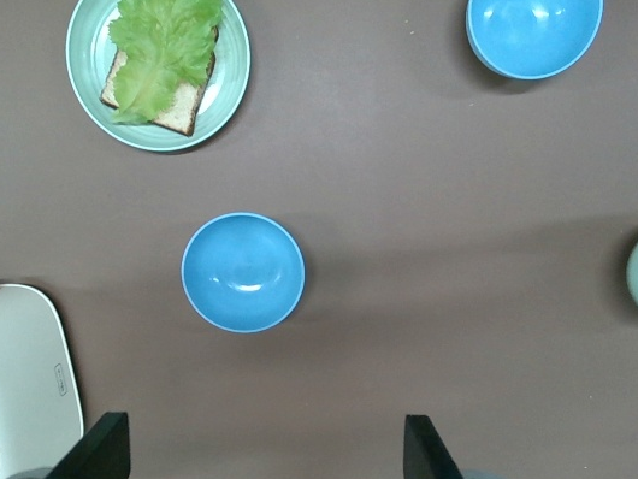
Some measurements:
In the real scene, point column 278, row 70 and the brighter blue bowl at pixel column 536, row 12 are separated by 28.8 cm, point to point.
The estimated depth of point column 278, row 70 from the camera is 52.8 cm.
The 3D distance between point column 394, row 448 and the duller blue bowl at pixel column 243, row 272 comes to 30.0 cm.
The duller blue bowl at pixel column 243, row 272 is at a depth of 54.8 cm.
From the viewpoint of this photo, the brighter blue bowl at pixel column 536, row 12 is 51.9 cm away.
From the viewpoint of this photo, point column 288, row 191 is 54.8 cm away.
Along the camera's viewing axis, point column 98, row 401 is 57.8 cm out.
